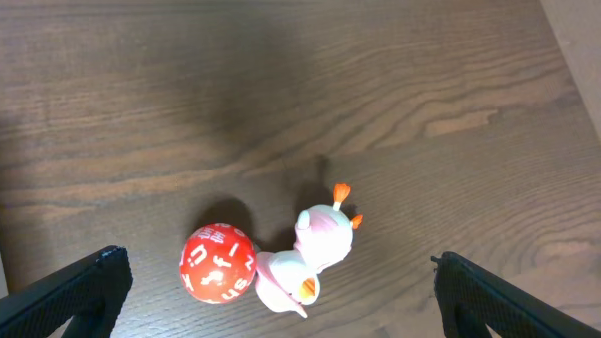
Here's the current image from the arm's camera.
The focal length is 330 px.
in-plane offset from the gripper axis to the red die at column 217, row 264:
5cm left and 11cm down
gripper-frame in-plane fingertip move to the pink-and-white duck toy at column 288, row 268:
1cm right and 13cm down
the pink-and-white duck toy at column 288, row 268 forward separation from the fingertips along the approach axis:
14cm
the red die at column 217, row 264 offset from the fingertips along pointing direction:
12cm
